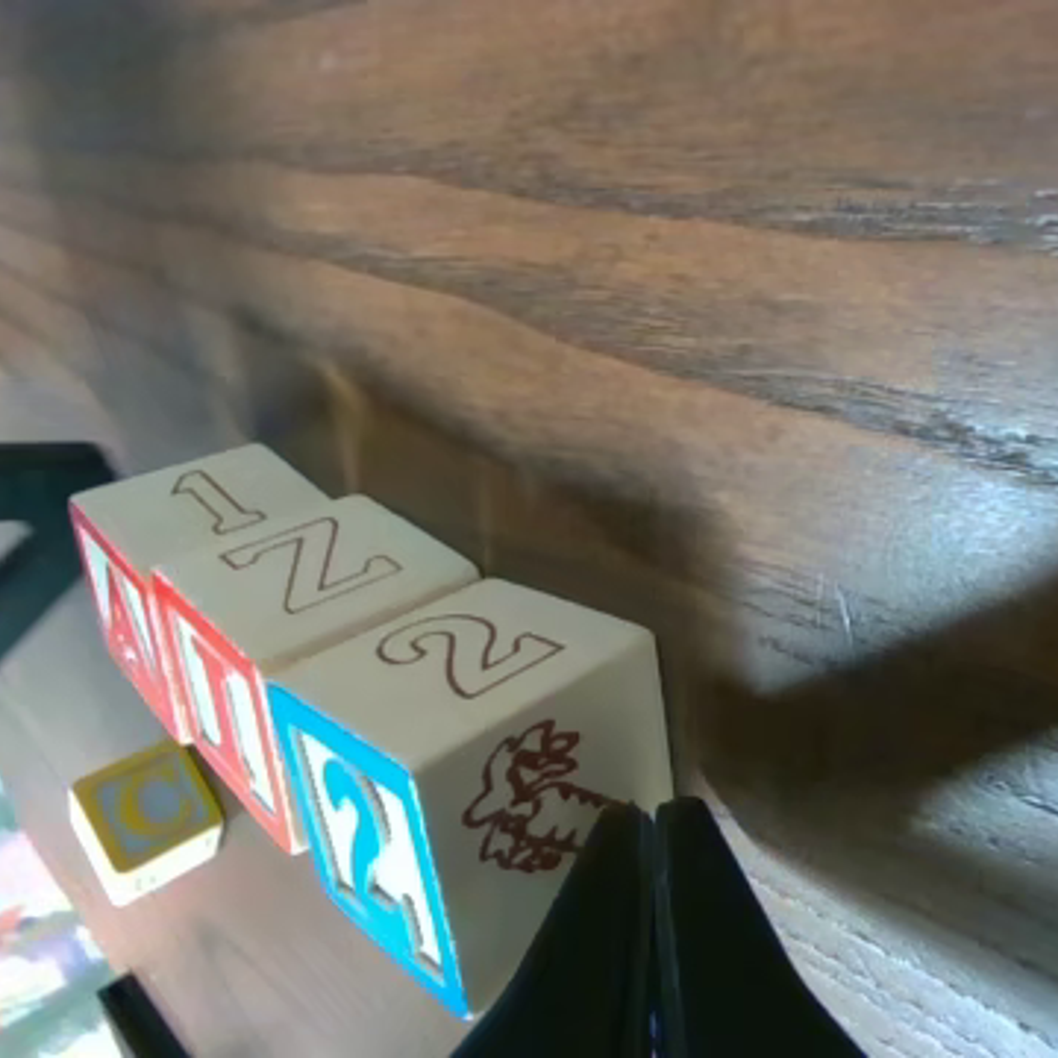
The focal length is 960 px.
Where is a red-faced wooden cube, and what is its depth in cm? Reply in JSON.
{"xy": [268, 598], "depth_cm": 11.0}
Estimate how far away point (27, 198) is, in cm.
20.8
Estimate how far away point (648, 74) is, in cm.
7.6
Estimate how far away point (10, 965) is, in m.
1.078
